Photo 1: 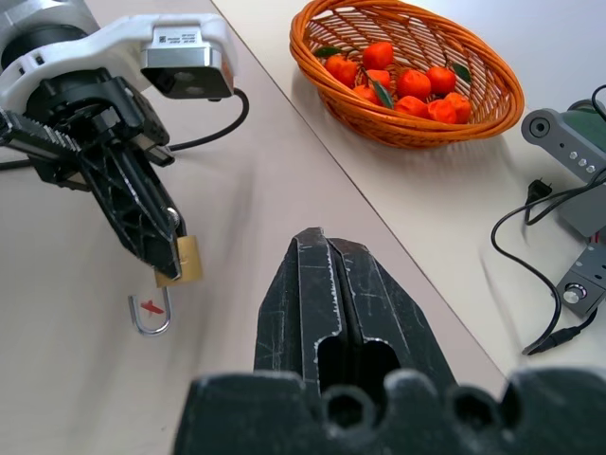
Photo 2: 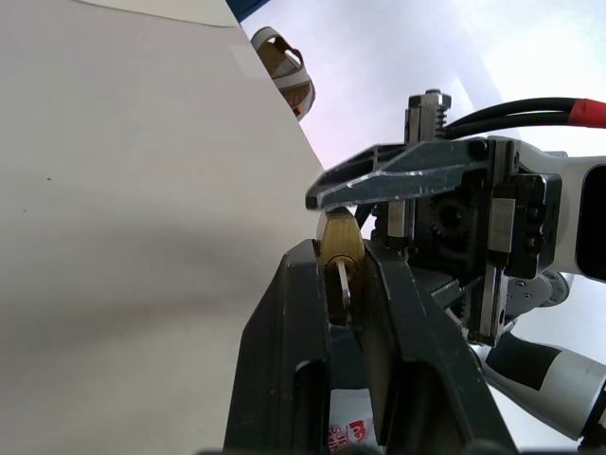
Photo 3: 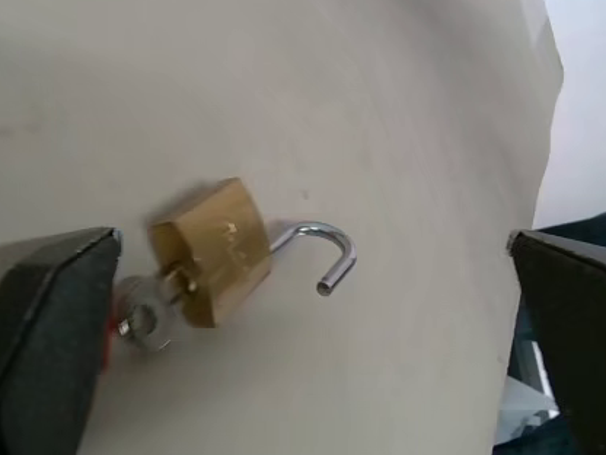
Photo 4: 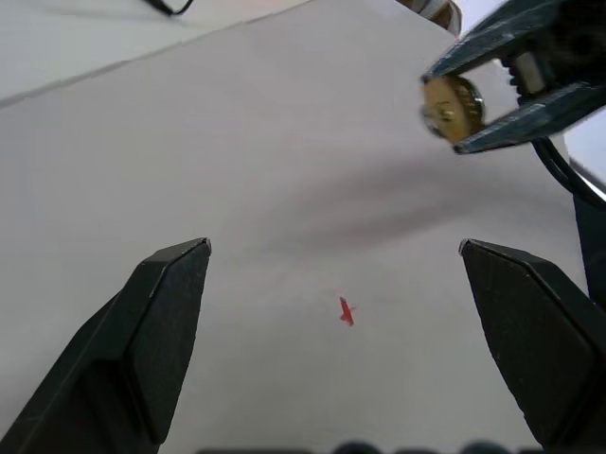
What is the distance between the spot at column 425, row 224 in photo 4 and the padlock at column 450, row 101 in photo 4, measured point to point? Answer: The spot at column 425, row 224 in photo 4 and the padlock at column 450, row 101 in photo 4 are 5.8 inches apart.
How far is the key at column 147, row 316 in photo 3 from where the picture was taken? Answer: Measured from the camera, the key at column 147, row 316 in photo 3 is 4.0 inches away.
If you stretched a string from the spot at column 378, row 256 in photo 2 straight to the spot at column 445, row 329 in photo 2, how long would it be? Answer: Measured in 3D, the distance from the spot at column 378, row 256 in photo 2 to the spot at column 445, row 329 in photo 2 is 0.9 inches.
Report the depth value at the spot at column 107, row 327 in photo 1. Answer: The photo places the spot at column 107, row 327 in photo 1 at a depth of 9.4 inches.
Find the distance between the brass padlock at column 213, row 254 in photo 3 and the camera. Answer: The depth of the brass padlock at column 213, row 254 in photo 3 is 4.4 inches.
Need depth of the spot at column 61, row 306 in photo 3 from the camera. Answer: The z-distance from the camera to the spot at column 61, row 306 in photo 3 is 2.9 inches.
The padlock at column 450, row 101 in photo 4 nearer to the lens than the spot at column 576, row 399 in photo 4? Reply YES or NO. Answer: NO
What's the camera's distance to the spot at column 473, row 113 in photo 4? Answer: The distance from the camera to the spot at column 473, row 113 in photo 4 is 5.1 inches.
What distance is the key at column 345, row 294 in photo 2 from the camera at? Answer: From where the picture was taken, the key at column 345, row 294 in photo 2 is about 3.4 inches away.
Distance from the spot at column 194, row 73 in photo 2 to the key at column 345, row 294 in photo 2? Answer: The actual distance between the key at column 345, row 294 in photo 2 and the spot at column 194, row 73 in photo 2 is close to 15.6 inches.
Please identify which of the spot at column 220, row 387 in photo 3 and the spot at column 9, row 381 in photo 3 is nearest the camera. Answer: From the camera's viewpoint, the closer of the spot at column 220, row 387 in photo 3 and the spot at column 9, row 381 in photo 3 is the spot at column 9, row 381 in photo 3.
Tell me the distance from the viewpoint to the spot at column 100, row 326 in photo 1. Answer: The camera sees the spot at column 100, row 326 in photo 1 at a depth of 9.4 inches.
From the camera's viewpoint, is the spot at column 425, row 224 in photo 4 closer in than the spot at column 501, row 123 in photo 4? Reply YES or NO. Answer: NO
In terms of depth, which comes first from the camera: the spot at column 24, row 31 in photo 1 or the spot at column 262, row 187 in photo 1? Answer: Of the two, the spot at column 24, row 31 in photo 1 and the spot at column 262, row 187 in photo 1, the one nearest the camera is the spot at column 24, row 31 in photo 1.
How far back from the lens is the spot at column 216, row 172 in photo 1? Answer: By my estimate, the spot at column 216, row 172 in photo 1 is 13.5 inches from the camera.
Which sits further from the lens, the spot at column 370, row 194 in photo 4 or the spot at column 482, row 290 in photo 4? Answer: Of the spot at column 482, row 290 in photo 4 and the spot at column 370, row 194 in photo 4, the one with the larger depth is the spot at column 370, row 194 in photo 4.
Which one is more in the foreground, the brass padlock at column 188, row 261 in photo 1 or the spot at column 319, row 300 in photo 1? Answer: The brass padlock at column 188, row 261 in photo 1 and the spot at column 319, row 300 in photo 1 differ in depth, and the closer of them is the spot at column 319, row 300 in photo 1.
